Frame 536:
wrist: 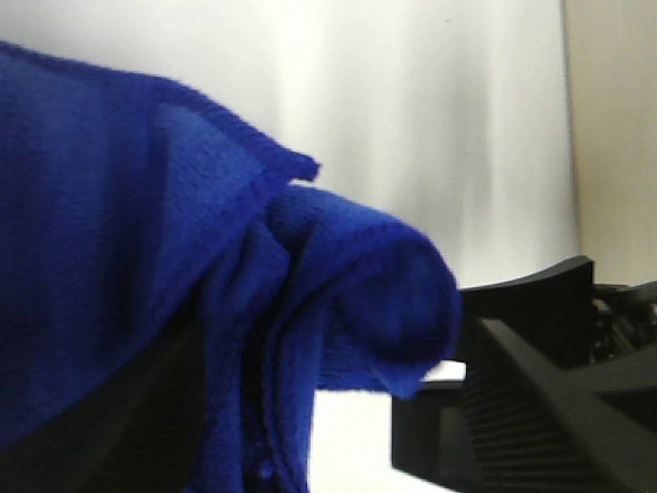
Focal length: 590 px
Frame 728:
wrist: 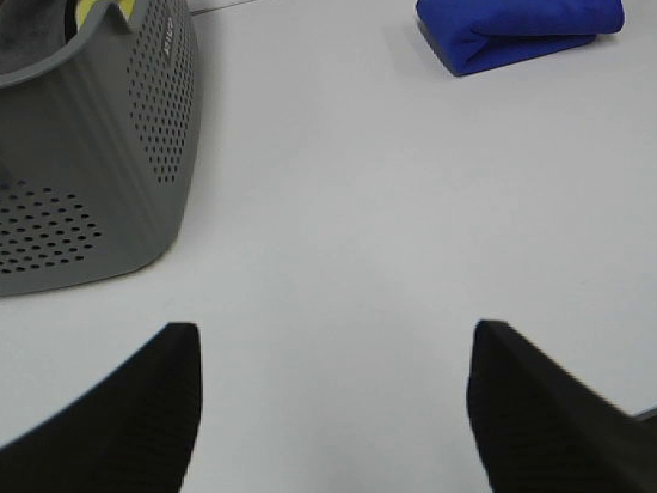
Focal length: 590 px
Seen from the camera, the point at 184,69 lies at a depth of 502 millimetres.
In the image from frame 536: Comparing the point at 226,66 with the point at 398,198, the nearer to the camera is the point at 226,66.
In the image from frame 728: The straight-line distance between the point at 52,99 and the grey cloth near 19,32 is 188 millimetres.
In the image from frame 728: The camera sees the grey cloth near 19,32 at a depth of 456 millimetres.
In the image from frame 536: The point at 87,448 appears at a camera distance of 76 millimetres.
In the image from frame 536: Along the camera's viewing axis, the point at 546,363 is 100 millimetres out.
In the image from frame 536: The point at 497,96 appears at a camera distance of 334 millimetres.
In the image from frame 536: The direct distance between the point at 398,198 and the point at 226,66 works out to 109 millimetres.
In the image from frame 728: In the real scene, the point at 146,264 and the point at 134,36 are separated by 165 millimetres, point to point.
